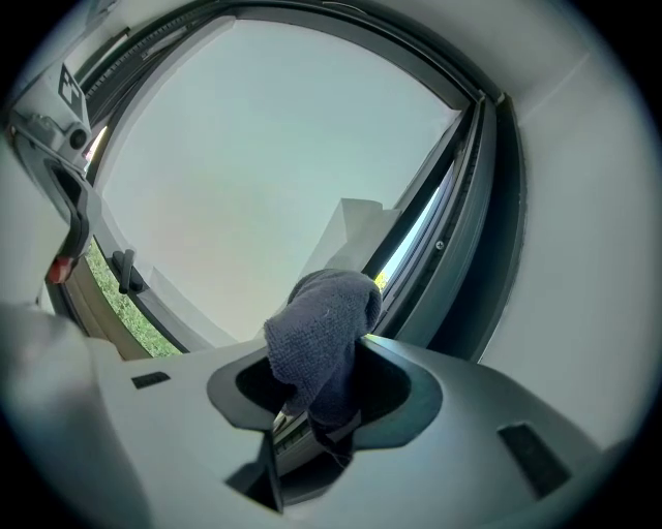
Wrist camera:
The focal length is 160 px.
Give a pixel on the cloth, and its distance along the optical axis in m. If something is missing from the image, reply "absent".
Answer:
(x=323, y=336), 0.07 metres
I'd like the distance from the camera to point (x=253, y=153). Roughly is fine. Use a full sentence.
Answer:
Point (x=253, y=153) is at a depth of 0.22 metres.
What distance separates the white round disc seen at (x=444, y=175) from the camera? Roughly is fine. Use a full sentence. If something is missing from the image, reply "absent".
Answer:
absent
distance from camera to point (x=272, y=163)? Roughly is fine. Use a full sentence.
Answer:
From the viewpoint of this photo, point (x=272, y=163) is 0.23 metres away.
